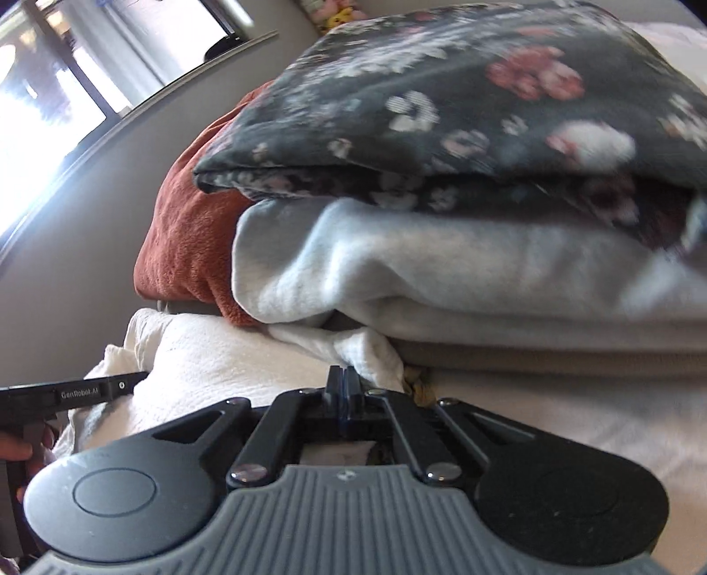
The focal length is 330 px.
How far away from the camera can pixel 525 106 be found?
7.4 cm

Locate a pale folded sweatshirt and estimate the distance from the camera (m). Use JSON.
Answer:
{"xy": [442, 274], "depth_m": 0.097}

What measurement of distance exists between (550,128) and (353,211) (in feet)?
0.252

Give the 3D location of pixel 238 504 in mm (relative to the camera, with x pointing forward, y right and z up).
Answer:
(46, -19, -35)

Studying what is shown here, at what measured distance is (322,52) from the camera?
6.74 inches

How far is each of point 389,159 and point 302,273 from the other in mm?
68

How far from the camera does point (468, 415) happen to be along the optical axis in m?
0.082

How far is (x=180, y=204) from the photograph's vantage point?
9.23 inches

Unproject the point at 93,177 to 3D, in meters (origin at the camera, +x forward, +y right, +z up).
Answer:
(0.828, -0.869, 0.410)

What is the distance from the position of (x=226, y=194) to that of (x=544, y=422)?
0.749 feet

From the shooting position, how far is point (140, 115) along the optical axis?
89.5 cm

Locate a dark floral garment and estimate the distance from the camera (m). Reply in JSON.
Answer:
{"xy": [464, 111], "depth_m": 0.083}

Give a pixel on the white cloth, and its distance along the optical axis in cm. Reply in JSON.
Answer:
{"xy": [371, 354], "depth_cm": 12.8}

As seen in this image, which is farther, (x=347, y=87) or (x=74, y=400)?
(x=74, y=400)

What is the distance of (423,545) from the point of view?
39 mm

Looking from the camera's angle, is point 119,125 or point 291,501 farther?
point 119,125

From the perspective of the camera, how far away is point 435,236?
0.313 feet

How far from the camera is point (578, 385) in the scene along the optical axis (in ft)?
0.405

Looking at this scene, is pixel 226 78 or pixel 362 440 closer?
pixel 362 440
